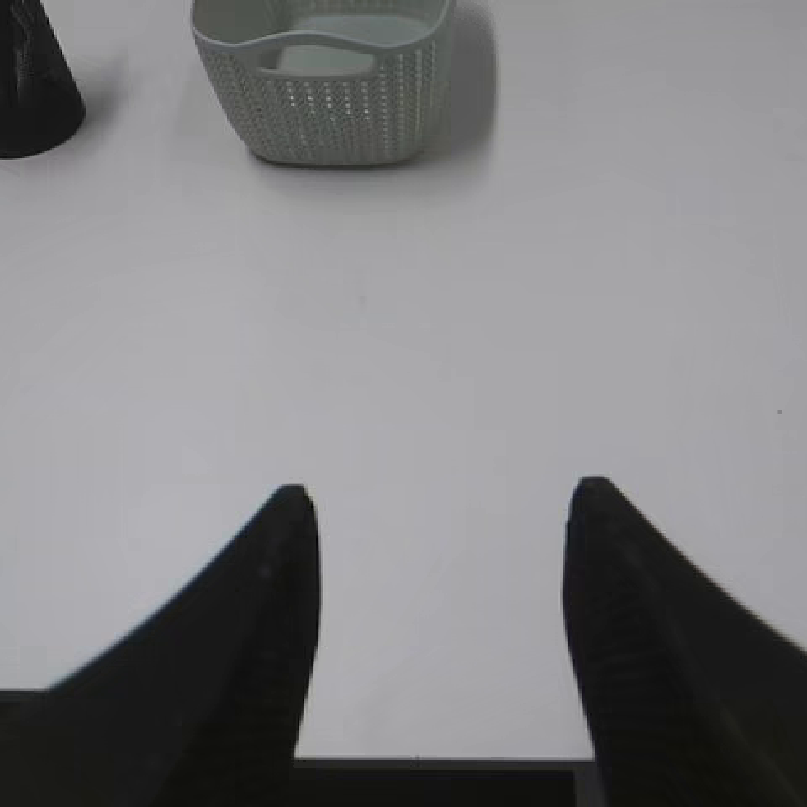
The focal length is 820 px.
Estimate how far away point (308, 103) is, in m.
0.467
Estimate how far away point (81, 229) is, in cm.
48.4
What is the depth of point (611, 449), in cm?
37.6
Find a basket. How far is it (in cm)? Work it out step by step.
Location: (325, 83)
Edge pixels: (212, 83), (446, 83)
Span in pixels = 446 - 212 = 234 px
Real span ≈ 13.4 cm
Depth = focal length × real span / span in pixels = 820 × 13.4 / 234 = 47.0 cm
